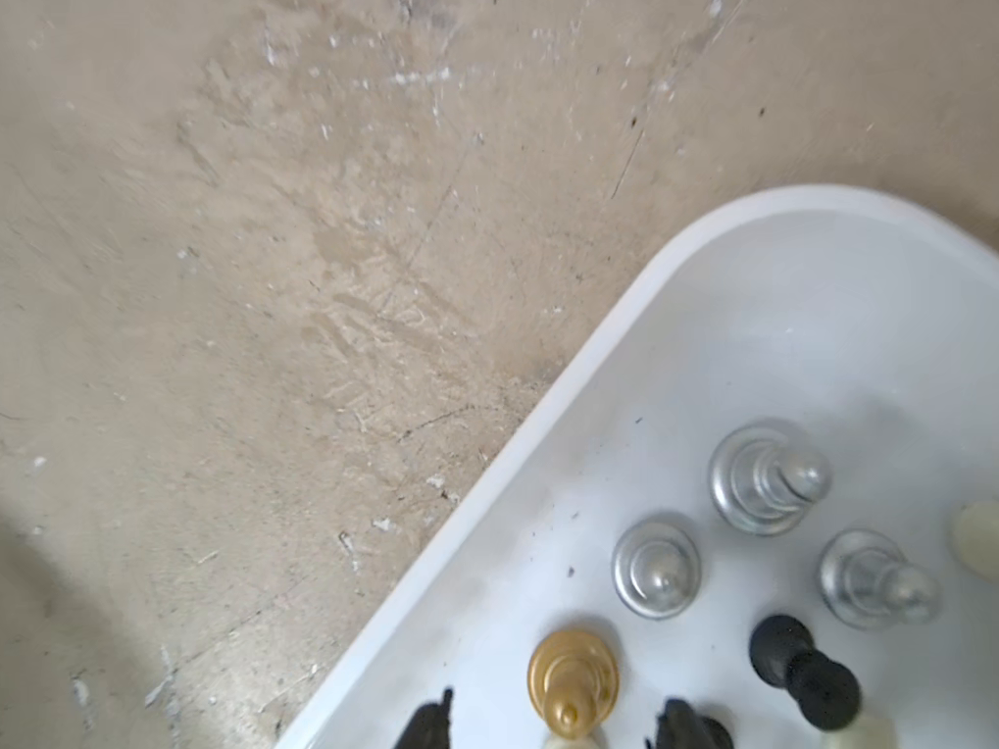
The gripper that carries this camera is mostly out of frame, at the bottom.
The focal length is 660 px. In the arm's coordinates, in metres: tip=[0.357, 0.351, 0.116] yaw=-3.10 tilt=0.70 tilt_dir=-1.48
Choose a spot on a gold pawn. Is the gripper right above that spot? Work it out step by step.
Gold pawn: at (574, 673)
Going straight down, the gripper lands at: (563, 644)
Offset right in the picture ≈ 0.004 m
Offset up in the picture ≈ -0.005 m
Picture right, in the arm's axes = (cos(yaw), sin(yaw)) = (cos(-3.10), sin(-3.10)) = (-0.999, -0.042)
Picture up, in the arm's axes = (-sin(yaw), cos(yaw)) = (0.042, -0.999)
Move = offset right × picture right + offset up × picture up = 0.004 × (-0.999, -0.042) + (-0.005) × (0.042, -0.999) = (-0.004, 0.005) m
Target = tip + move = (0.357, 0.351) + (-0.004, 0.005) = (0.353, 0.356) m
Length of the move = √((-0.004)² + 0.005²) = 0.006 m
Lined up (within 0.02 m)? 0.006 < 0.02, so yes
